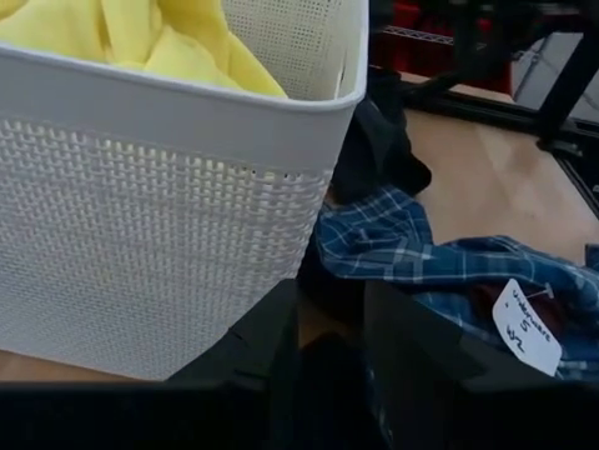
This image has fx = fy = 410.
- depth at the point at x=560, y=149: 0.68 m
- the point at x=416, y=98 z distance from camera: 0.70 m
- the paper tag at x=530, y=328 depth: 0.22 m
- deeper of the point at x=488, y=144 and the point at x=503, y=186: the point at x=488, y=144
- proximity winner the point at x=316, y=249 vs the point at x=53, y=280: the point at x=53, y=280
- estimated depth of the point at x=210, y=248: 0.14 m
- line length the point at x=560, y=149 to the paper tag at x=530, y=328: 0.59 m
